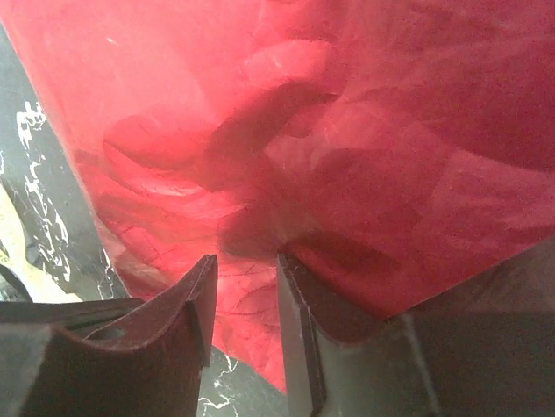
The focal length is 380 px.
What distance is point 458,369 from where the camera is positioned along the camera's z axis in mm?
32

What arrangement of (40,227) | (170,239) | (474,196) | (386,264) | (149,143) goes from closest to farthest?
(474,196)
(386,264)
(149,143)
(170,239)
(40,227)

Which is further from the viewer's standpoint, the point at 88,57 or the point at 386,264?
the point at 88,57

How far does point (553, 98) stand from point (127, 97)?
0.403 feet

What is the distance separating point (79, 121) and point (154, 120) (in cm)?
4.5

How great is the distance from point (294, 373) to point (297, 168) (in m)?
0.056

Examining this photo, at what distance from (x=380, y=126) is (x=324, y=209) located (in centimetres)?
3.0

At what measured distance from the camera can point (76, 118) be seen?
151mm

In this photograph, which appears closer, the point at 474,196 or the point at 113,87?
the point at 474,196

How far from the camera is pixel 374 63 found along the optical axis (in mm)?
90

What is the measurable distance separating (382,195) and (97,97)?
4.38 inches

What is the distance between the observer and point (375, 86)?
9.1 cm

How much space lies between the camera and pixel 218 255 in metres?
0.155

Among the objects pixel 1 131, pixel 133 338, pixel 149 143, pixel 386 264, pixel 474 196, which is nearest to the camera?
pixel 133 338

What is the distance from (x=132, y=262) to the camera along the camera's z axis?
7.09 inches

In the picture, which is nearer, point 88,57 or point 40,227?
point 88,57

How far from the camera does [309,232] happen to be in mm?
123

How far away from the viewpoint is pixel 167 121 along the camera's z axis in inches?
4.99

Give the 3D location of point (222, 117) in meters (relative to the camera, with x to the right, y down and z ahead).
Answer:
(-0.017, -0.028, 0.118)

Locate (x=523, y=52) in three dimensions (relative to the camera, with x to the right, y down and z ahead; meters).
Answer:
(0.046, -0.029, 0.074)

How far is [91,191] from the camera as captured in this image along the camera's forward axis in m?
0.171

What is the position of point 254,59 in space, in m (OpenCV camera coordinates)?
(-0.007, -0.042, 0.107)
